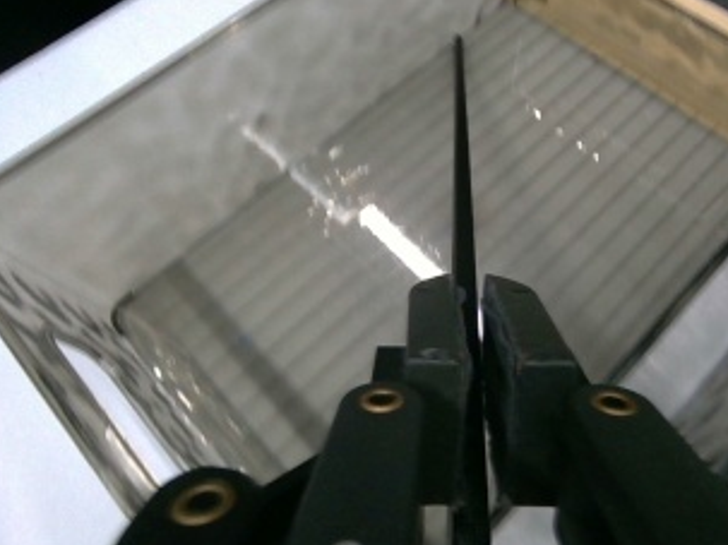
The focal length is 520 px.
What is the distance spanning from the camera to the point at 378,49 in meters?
0.223

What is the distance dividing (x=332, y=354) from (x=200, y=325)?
2.13 inches

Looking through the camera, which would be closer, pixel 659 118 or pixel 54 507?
pixel 54 507

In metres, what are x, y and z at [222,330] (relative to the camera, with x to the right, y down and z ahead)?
(-0.054, 0.022, 0.209)

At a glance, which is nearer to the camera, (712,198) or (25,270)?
(25,270)

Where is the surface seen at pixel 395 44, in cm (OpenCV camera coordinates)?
(1.4, -10.0, 22.9)

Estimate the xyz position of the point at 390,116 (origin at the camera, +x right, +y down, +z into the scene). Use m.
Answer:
(0.013, -0.071, 0.238)

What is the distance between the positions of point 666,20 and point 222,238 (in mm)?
214

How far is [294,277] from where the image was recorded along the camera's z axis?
0.699ft

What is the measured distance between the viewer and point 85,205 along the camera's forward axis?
18.0cm

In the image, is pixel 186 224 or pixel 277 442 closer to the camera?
pixel 277 442

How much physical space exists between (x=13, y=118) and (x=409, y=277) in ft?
0.693

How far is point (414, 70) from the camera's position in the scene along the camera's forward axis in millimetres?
247

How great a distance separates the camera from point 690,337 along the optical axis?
182 mm

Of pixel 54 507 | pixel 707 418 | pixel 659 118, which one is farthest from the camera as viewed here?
pixel 659 118

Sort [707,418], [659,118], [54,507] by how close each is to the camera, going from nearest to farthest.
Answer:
[707,418]
[54,507]
[659,118]

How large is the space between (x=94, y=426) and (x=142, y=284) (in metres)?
0.100

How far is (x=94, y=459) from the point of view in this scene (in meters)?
0.119

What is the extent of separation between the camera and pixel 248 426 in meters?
0.193

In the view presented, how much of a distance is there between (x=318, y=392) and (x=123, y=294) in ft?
0.289

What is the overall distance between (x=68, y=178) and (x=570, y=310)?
0.578 ft

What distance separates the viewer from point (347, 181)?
0.228 m

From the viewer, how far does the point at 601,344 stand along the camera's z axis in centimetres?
18.6
